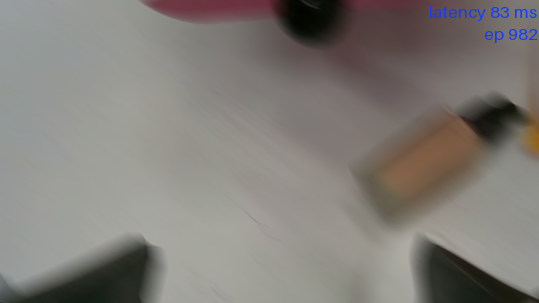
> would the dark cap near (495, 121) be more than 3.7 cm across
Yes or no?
no
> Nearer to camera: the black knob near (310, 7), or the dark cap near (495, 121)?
Should be the black knob.
